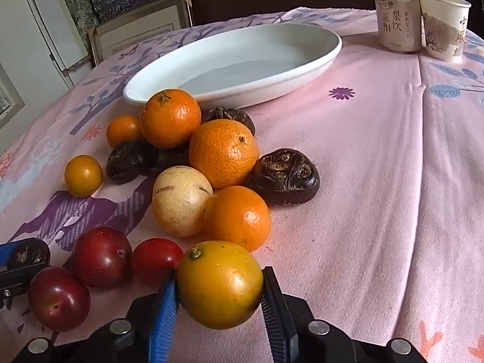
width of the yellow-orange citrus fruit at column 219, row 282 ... 3.1 cm.
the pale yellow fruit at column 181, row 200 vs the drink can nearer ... The pale yellow fruit.
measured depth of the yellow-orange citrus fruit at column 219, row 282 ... 9.1 cm.
